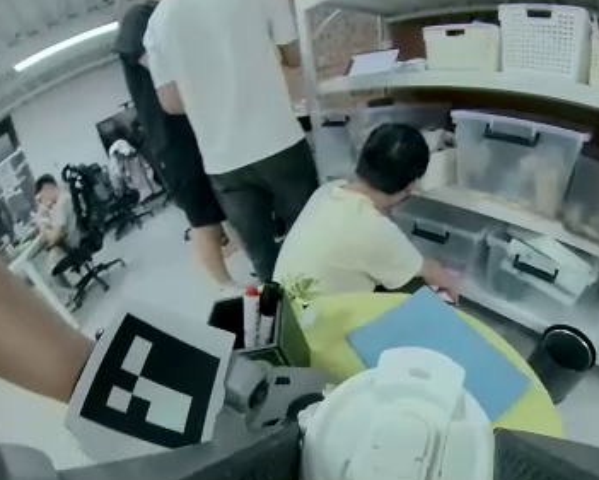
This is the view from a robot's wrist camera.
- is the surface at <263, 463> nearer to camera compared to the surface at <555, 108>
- yep
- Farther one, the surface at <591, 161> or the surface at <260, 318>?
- the surface at <591, 161>
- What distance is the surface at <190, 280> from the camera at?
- 2067 mm from the camera.
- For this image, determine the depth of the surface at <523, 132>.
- About 555 mm.
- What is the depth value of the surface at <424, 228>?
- 1013 mm, roughly.
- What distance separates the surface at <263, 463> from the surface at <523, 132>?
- It's about 882 mm.
